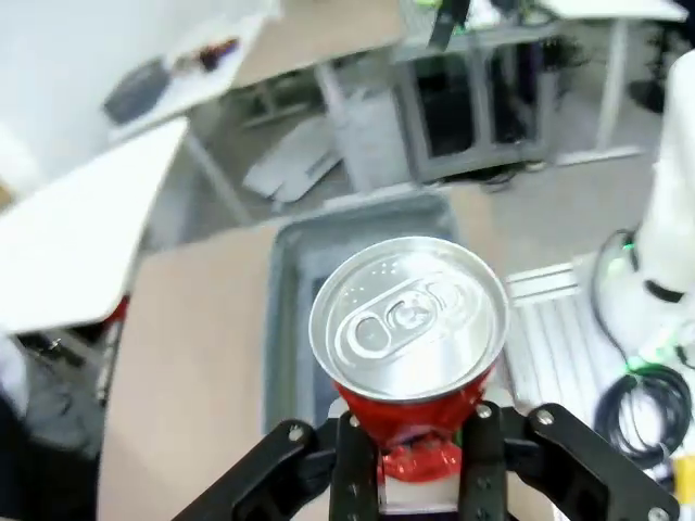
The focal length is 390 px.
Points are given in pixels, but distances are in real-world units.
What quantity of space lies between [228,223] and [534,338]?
5.661 feet

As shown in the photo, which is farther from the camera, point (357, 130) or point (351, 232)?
point (357, 130)

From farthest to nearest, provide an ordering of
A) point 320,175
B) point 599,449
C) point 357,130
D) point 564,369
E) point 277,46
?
point 320,175
point 357,130
point 277,46
point 564,369
point 599,449

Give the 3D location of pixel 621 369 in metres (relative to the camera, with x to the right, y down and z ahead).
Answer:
(0.390, 0.147, 0.452)

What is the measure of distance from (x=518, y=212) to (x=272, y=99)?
182.4 cm

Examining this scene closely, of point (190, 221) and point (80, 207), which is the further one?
point (190, 221)

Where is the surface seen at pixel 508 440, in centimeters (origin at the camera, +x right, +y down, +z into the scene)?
(4.4, 4.8, 9.5)

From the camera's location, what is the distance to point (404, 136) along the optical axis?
1568mm

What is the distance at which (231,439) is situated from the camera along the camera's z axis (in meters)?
0.437

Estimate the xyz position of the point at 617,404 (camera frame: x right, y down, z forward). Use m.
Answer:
(0.366, 0.187, 0.424)

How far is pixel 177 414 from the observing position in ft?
1.553

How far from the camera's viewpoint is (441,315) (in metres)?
0.088

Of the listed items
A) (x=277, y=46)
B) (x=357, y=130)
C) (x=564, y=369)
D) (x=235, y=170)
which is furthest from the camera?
(x=235, y=170)

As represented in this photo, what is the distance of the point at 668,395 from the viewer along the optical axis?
1.314 ft

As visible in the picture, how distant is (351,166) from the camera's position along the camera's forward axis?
169.6cm

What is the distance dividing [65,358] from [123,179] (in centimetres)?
142.8

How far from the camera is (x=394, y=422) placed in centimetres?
8.8

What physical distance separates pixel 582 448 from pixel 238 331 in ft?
1.617

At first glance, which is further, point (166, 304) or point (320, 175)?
point (320, 175)

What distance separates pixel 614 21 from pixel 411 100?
2.983ft

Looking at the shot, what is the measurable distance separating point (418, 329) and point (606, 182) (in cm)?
181.0

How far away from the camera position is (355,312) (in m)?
0.093

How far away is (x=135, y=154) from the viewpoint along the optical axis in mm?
963
